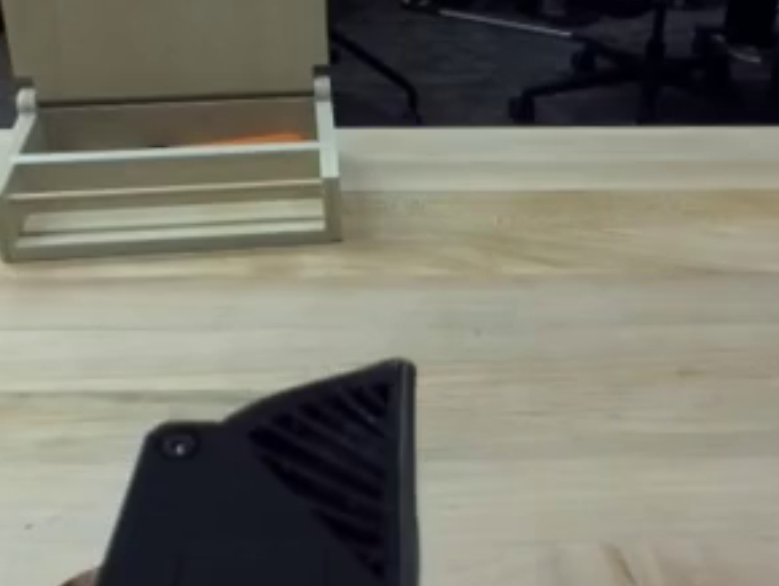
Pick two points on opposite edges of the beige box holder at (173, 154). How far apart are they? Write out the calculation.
Physical size ≈ 18.3 cm
Edges: (25, 84), (323, 77)
Apparent size = √((323 - 25)² + (84 - 77)²) = 298 px
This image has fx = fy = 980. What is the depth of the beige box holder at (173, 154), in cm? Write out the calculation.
Depth = focal length × physical size / apparent size = 980 × 18.3 / 298 = 60.2 cm
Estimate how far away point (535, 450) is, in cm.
42.0
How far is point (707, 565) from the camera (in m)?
0.37
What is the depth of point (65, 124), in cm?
61.4
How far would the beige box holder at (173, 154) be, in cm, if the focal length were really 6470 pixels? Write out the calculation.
Depth = focal length × physical size / apparent size = 6470 × 18.3 / 298 = 397.3 cm
